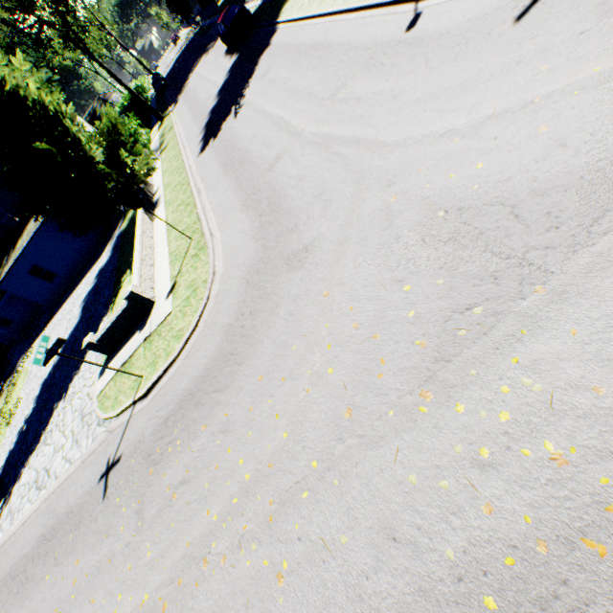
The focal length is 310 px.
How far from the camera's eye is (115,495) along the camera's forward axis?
715 cm

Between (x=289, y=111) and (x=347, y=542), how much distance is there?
38.9 ft

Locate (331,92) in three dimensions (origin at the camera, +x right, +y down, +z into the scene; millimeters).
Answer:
(756, -6379, 9133)

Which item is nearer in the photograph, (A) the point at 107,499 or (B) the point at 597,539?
(B) the point at 597,539

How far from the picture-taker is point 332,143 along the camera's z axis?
7.80 m

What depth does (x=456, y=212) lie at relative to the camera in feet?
15.2

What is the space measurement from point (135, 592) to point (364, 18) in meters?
16.0

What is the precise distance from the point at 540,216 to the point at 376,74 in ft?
21.2

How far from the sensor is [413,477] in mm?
3480

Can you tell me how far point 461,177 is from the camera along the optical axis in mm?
4836

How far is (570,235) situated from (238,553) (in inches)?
238

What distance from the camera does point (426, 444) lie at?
354cm

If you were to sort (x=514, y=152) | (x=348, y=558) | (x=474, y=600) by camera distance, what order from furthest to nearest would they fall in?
(x=514, y=152) → (x=348, y=558) → (x=474, y=600)

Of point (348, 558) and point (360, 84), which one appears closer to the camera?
point (348, 558)

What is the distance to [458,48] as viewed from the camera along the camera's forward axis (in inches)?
246

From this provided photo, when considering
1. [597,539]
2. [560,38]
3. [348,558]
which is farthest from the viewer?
[560,38]

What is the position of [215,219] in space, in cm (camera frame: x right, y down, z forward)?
(-314, -301, 1064)

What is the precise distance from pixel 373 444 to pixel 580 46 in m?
6.44

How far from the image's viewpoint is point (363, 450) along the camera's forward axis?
3.97m

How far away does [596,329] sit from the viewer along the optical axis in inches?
120

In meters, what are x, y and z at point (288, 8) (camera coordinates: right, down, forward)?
(-0.98, -16.47, 16.92)

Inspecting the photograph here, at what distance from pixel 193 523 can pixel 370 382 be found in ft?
13.1

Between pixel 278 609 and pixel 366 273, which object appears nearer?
pixel 278 609
